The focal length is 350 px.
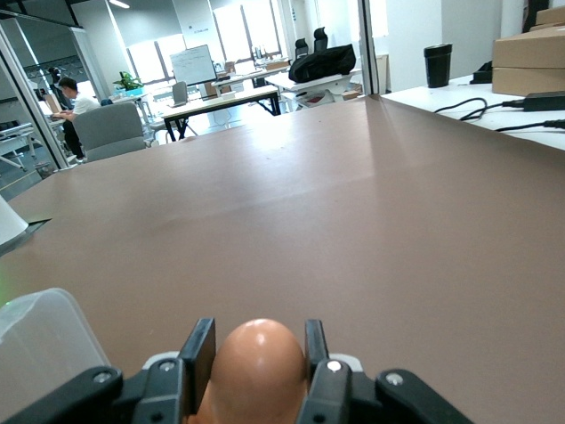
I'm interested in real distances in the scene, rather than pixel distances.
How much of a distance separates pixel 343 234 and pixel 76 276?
1.229ft

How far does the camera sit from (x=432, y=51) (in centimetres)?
117.7

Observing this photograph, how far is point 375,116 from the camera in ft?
3.234

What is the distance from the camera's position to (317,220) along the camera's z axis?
0.483 m

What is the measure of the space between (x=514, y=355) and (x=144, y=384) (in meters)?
0.245

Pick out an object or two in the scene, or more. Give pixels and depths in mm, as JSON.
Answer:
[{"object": "egg", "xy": [254, 367], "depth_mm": 141}]

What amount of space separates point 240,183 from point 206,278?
31.6 cm

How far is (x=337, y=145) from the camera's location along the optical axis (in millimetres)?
794

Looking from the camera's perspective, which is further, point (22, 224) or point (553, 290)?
point (22, 224)

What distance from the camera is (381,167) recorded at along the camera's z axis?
2.018ft

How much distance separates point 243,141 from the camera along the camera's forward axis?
1042 mm

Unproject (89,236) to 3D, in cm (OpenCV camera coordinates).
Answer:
(-34.1, 4.3, 60.5)

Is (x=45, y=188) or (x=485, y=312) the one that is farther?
(x=45, y=188)

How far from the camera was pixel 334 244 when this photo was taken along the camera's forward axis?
41.7 centimetres

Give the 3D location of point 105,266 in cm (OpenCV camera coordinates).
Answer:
(-25.3, 7.8, 49.0)

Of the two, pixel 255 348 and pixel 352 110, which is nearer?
pixel 255 348

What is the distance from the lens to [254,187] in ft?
2.161

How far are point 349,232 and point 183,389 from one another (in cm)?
35.0
